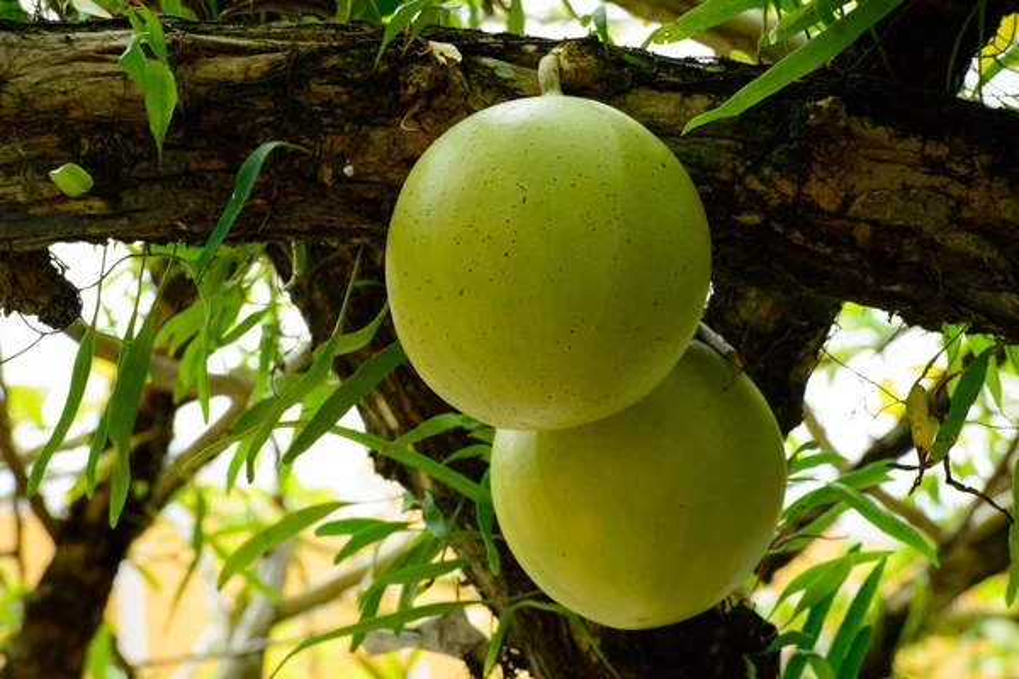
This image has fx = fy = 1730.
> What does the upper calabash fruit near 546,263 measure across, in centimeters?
16.4 cm wide.
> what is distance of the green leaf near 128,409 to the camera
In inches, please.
38.9 in, roughly.
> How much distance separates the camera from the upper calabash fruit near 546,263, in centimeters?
Around 82.9 cm.
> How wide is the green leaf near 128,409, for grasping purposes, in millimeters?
Roughly 17 mm.
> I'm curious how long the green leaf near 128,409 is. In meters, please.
I'd say 0.128 m.
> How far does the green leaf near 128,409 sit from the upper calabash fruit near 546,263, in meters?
I'd say 0.294 m.
